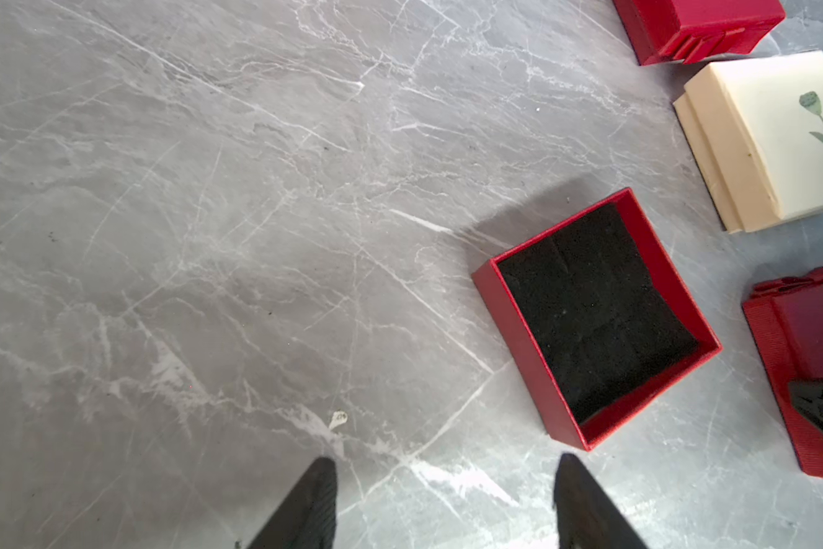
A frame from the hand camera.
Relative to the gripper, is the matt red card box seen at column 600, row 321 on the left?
no

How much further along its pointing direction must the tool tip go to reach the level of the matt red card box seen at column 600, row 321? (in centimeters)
10.3 centimetres

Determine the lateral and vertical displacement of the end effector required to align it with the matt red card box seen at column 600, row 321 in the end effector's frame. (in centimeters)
7.4 centimetres right, 3.7 centimetres down

